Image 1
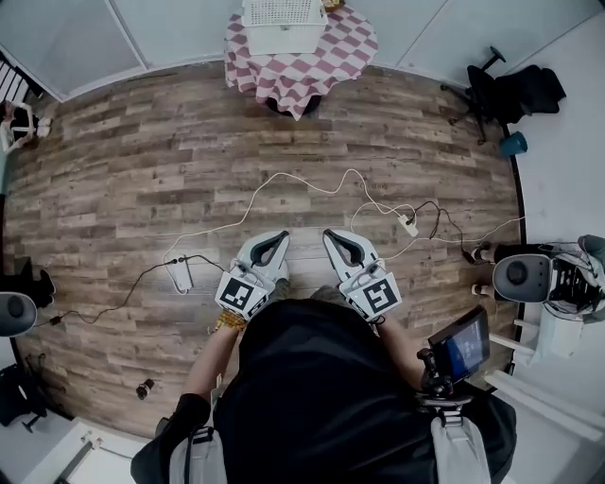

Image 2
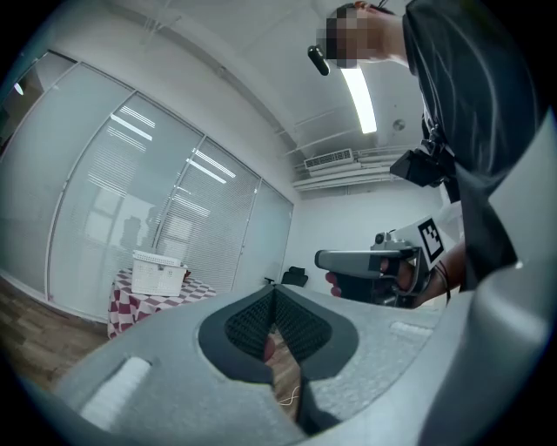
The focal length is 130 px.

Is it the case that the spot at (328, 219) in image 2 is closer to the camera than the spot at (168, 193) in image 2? No.
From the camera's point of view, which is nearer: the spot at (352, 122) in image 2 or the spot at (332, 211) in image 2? The spot at (352, 122) in image 2.
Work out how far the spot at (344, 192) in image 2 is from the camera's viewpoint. 8.6 feet.
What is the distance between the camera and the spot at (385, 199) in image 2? 6.8 feet.
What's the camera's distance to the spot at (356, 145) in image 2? 7.3 feet.
